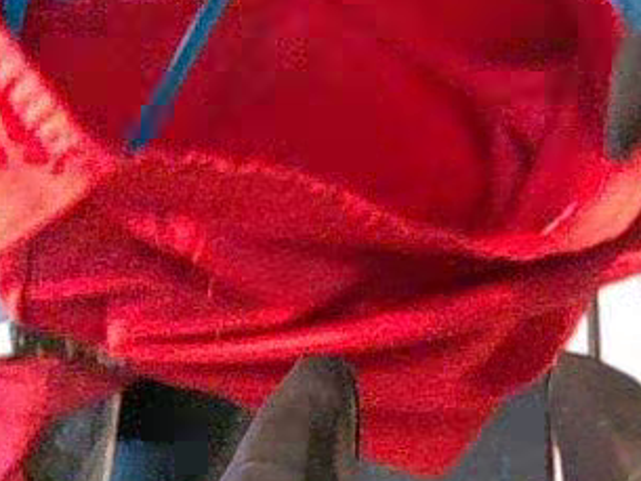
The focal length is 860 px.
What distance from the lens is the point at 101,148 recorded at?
12.50 inches

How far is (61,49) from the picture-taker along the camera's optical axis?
345 mm

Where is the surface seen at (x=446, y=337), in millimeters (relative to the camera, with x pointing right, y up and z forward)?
(65, -49, 436)

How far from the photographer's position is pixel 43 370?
3.884ft

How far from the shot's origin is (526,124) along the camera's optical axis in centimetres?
46.4

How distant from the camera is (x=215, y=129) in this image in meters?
0.381

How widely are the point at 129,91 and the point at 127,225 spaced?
0.179ft

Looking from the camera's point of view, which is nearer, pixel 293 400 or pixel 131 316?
pixel 293 400

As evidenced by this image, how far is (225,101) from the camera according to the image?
1.243 feet

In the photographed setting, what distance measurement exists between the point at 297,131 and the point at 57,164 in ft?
0.369

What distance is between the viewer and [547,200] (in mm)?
456

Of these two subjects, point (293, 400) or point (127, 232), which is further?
point (127, 232)

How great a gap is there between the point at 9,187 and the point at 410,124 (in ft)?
0.630

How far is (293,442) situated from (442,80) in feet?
1.235

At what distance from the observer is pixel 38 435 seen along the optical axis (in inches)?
47.15

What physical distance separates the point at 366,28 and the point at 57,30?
0.445ft

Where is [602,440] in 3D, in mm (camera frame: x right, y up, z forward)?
(26, -19, 79)

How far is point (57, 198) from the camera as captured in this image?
34.6cm

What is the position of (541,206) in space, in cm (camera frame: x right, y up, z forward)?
(11.9, 1.8, 45.7)

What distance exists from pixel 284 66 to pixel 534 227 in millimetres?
160
